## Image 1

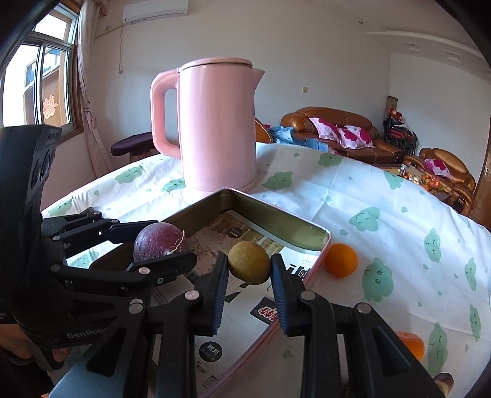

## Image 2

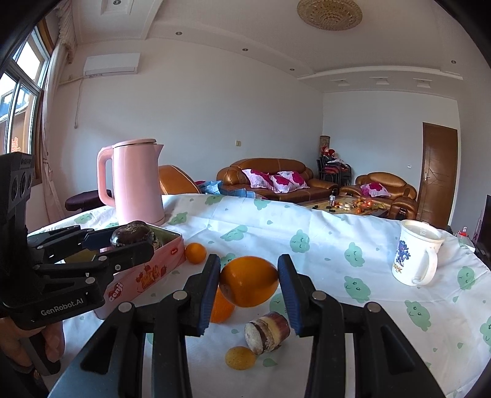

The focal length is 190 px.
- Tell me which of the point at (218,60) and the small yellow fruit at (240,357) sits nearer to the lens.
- The small yellow fruit at (240,357).
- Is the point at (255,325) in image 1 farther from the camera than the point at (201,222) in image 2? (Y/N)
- N.
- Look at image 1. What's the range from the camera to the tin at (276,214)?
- ~21.3 centimeters.
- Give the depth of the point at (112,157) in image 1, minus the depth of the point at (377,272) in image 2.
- 153.9 centimeters.
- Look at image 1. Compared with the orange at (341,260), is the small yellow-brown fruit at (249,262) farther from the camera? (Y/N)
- N.
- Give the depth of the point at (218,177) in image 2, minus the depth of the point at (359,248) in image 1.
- 262.3 centimeters.
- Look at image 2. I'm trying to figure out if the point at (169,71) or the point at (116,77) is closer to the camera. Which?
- The point at (116,77).
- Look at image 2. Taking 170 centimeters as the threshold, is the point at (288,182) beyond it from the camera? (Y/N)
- Y.
